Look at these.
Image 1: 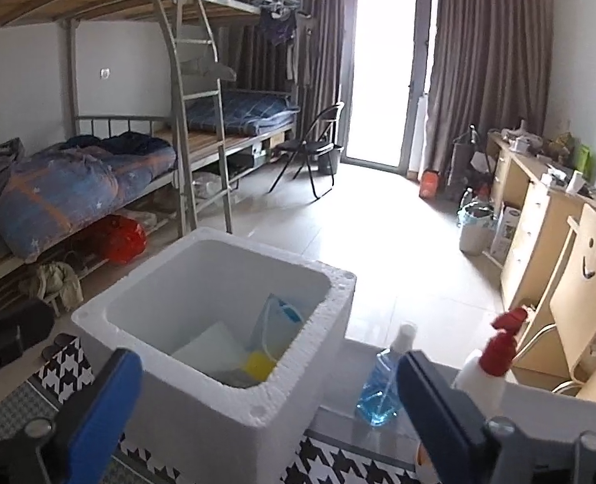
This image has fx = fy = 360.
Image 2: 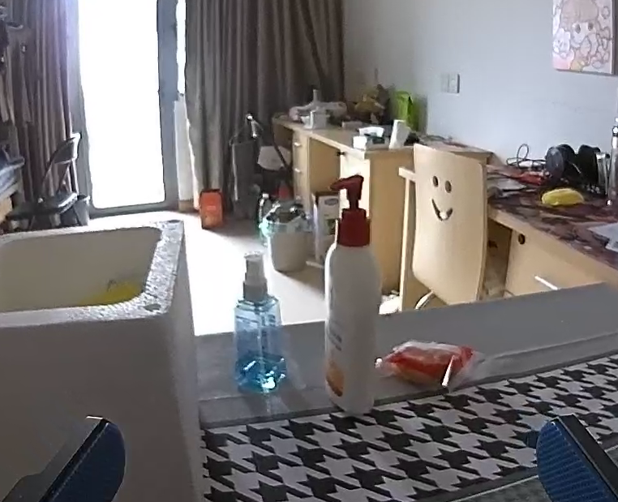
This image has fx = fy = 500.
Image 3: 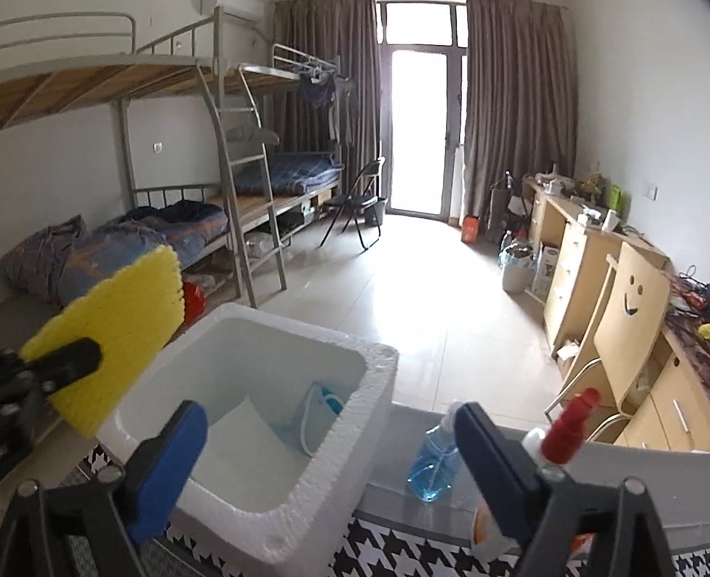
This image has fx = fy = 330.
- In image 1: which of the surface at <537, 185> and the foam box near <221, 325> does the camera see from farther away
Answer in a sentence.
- Between the surface at <537, 185> and the foam box near <221, 325>, the greater distance from the camera belongs to the surface at <537, 185>.
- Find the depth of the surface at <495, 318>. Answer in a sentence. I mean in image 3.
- The surface at <495, 318> is at a depth of 1.9 m.
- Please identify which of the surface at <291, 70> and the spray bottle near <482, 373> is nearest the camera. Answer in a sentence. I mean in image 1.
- Of the surface at <291, 70> and the spray bottle near <482, 373>, the camera is closer to the spray bottle near <482, 373>.
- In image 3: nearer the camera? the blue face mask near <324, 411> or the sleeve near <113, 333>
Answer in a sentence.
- Out of the blue face mask near <324, 411> and the sleeve near <113, 333>, closest to the camera is the sleeve.
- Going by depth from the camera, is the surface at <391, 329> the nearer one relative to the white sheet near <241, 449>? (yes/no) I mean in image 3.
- No.
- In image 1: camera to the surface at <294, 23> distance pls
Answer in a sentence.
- The z-distance from the camera to the surface at <294, 23> is 2.4 m.
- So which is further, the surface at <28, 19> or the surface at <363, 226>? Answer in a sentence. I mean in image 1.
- Comparing the surface at <363, 226> and the surface at <28, 19>, the more distant object is the surface at <363, 226>.
